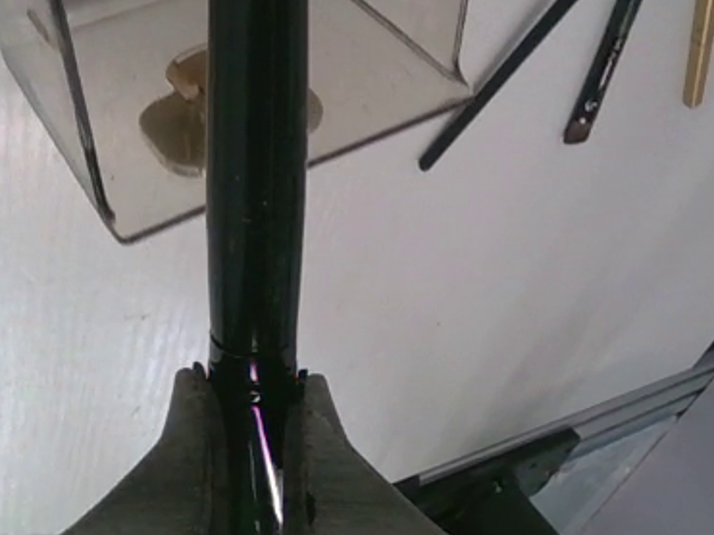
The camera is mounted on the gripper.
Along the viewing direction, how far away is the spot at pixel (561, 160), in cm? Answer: The spot at pixel (561, 160) sits about 35.9 cm away.
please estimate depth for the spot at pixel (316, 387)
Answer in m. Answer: The camera is 0.131 m from the spot at pixel (316, 387).
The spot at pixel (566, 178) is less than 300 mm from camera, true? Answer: No.
